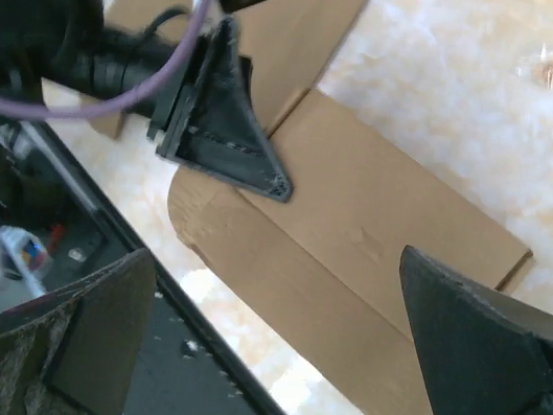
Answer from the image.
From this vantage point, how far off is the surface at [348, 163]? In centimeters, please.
Maybe 26.3 cm.
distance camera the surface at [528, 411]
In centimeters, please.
Maybe 7.2 cm.
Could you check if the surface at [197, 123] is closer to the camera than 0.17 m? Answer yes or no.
No.
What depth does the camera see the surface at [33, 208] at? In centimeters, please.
46.2 cm or so.
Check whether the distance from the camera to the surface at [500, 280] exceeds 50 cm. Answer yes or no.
No.
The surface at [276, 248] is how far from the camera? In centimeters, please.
26.6 cm.
